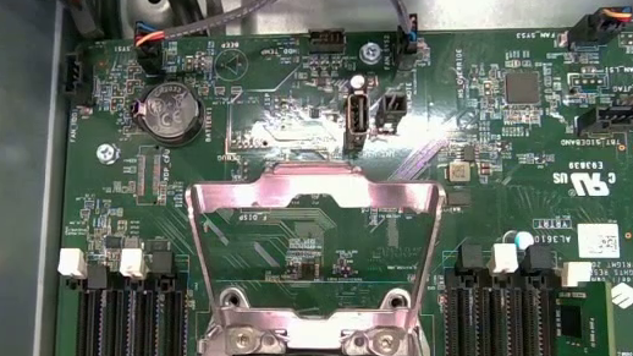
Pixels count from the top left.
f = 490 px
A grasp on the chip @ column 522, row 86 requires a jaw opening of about 0.012 meters.
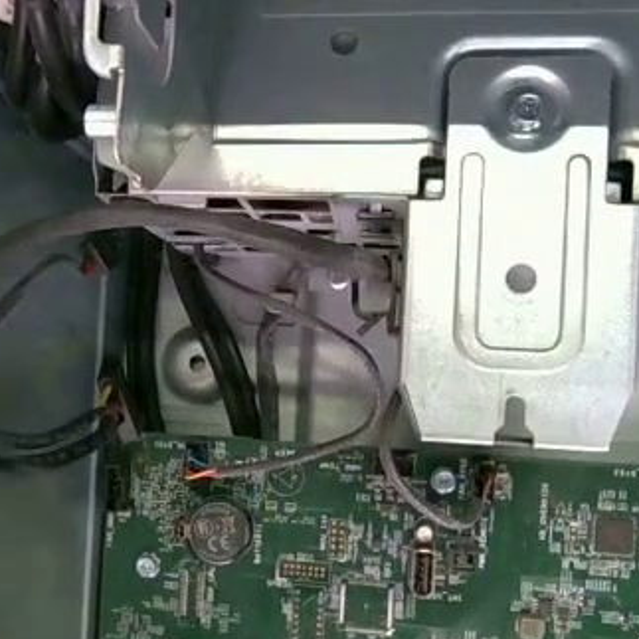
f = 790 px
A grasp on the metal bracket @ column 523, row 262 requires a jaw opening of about 0.047 meters.
